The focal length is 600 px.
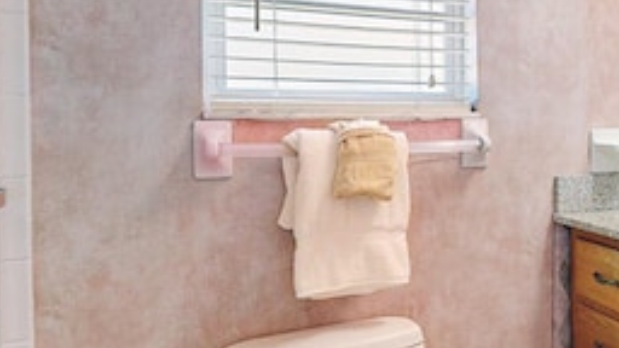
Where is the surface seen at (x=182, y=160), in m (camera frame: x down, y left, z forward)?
(-0.04, 0.25, 1.49)

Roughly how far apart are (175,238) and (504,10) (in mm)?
1005

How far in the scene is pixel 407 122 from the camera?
5.12ft

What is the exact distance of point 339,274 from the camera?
1.40m

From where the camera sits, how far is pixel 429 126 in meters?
1.57

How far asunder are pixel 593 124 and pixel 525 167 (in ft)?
0.88

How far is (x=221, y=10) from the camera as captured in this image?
149 centimetres

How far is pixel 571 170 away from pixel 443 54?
52 centimetres

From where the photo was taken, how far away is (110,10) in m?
1.44

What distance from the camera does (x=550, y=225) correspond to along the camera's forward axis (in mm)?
1655

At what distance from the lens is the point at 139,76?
4.77ft

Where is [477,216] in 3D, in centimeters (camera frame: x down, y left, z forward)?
(12, -47, 161)

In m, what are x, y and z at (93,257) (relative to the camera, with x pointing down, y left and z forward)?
(0.17, 0.42, 1.48)

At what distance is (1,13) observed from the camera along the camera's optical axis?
1.40 metres

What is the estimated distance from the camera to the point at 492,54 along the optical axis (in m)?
1.58

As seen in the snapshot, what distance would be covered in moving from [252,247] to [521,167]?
0.74 meters

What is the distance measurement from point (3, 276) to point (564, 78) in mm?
1401

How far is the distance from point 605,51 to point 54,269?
1496mm
